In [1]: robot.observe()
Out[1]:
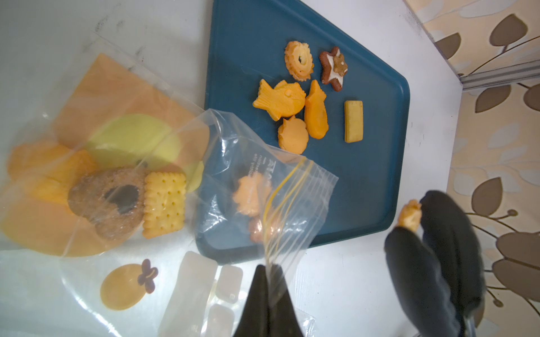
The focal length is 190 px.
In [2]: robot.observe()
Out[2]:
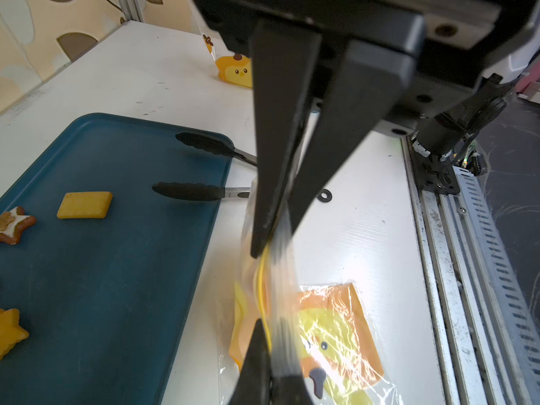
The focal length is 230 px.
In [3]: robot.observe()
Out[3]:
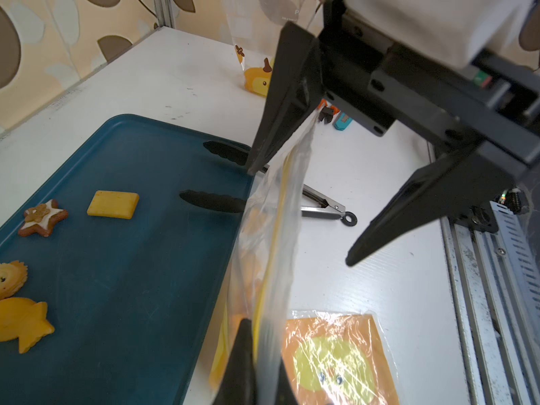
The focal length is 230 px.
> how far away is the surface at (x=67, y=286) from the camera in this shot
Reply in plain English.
From the viewpoint of this photo, the surface at (x=67, y=286) is 23.4 cm away.
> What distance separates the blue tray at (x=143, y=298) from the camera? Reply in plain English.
The range from the camera to the blue tray at (x=143, y=298) is 24.1 cm.
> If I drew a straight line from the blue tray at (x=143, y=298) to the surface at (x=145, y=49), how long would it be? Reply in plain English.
Taking depth into account, the blue tray at (x=143, y=298) and the surface at (x=145, y=49) are 55.2 cm apart.
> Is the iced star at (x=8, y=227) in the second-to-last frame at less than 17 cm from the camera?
no
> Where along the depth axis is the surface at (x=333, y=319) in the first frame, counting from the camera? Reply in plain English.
The distance from the camera to the surface at (x=333, y=319) in the first frame is 31.2 cm.
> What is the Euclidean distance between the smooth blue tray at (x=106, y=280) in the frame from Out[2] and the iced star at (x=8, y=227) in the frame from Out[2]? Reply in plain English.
The iced star at (x=8, y=227) in the frame from Out[2] lies at a distance from the smooth blue tray at (x=106, y=280) in the frame from Out[2] of about 13.4 cm.
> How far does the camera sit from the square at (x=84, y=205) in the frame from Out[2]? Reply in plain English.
The image puts the square at (x=84, y=205) in the frame from Out[2] at a depth of 29.1 cm.
